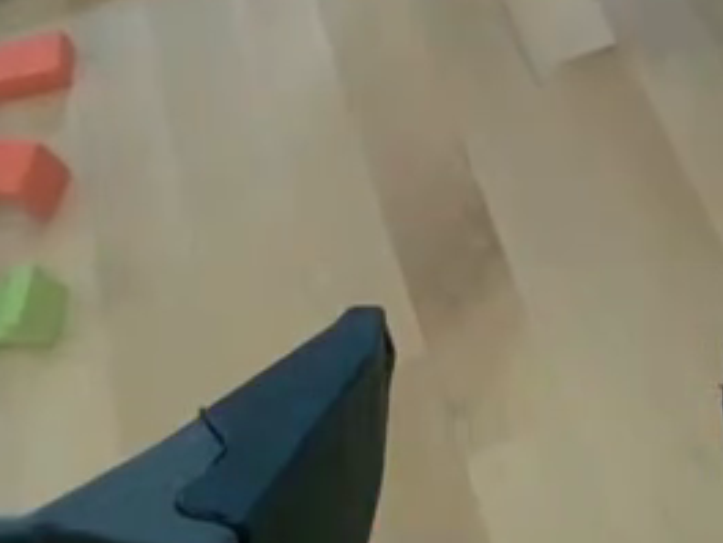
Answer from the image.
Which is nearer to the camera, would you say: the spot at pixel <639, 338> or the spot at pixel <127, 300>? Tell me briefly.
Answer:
The spot at pixel <639, 338> sits closer.
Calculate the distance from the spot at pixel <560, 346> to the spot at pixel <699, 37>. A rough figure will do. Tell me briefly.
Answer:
It's about 181 millimetres.
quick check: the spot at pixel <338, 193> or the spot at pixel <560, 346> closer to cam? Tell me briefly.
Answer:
The spot at pixel <560, 346> is in front.
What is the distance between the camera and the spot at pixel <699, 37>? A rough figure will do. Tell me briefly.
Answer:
About 430 millimetres.
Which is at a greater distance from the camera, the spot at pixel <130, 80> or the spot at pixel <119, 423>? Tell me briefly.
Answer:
The more distant is the spot at pixel <130, 80>.
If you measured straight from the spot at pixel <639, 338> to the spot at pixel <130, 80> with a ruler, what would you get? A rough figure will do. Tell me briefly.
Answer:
About 314 millimetres.
